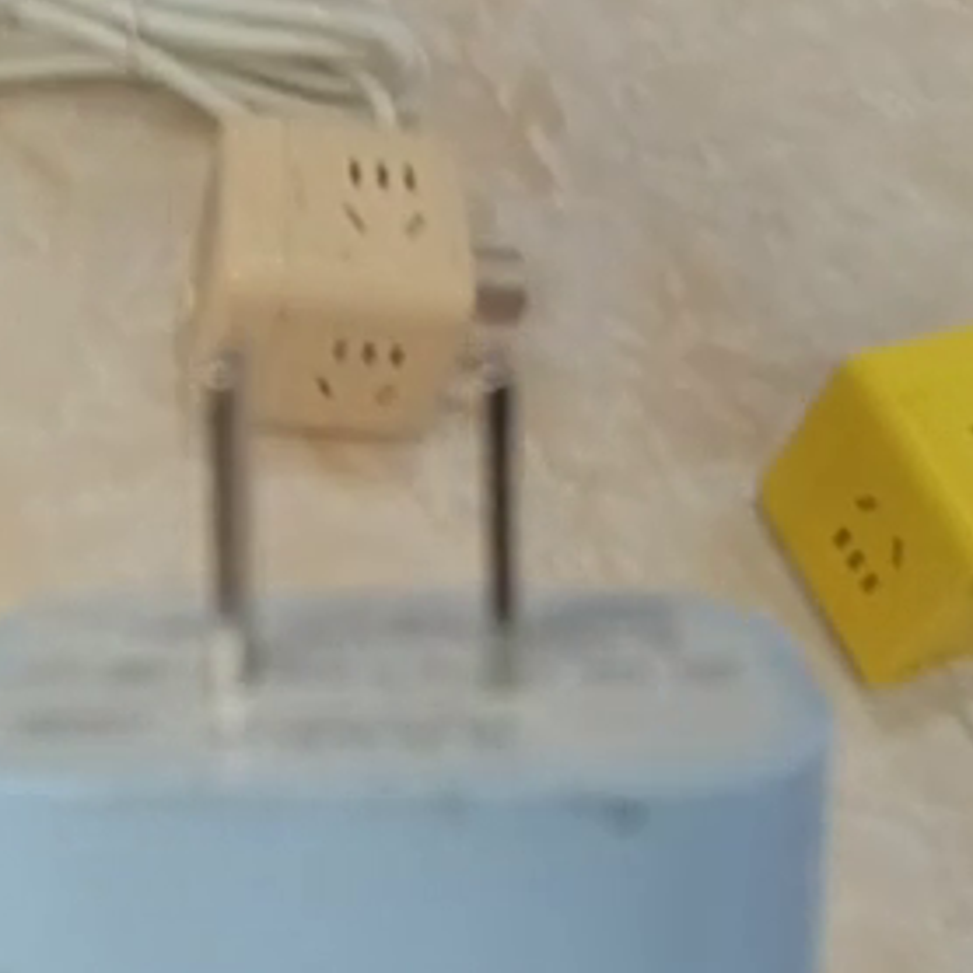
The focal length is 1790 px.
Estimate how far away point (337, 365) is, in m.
0.398
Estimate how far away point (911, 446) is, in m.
0.380
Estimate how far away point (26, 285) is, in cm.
43.4
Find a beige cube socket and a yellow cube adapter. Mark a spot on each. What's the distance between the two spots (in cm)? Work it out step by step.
Beige cube socket: at (337, 239), depth: about 38.6 cm
Yellow cube adapter: at (953, 484), depth: about 37.4 cm
Offset in the image plane: about 14.3 cm
Depth offset = 38.6 - 37.4 = 1.2 cm
Distance = sqrt(offset in the image plane^2 + depth offset^2) = sqrt(14.3^2 + 1.2^2) = 14.4 cm
